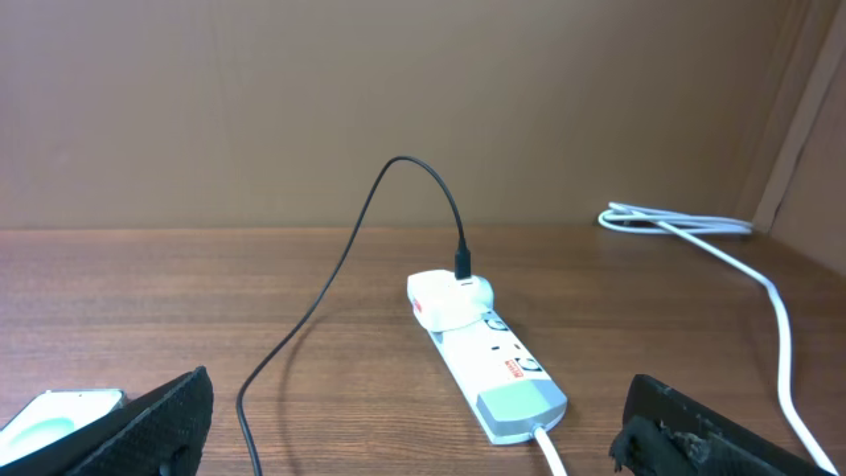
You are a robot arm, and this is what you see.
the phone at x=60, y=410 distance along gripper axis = 16 cm
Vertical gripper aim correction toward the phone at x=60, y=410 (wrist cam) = Down
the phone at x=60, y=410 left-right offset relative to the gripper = Left by 27 cm
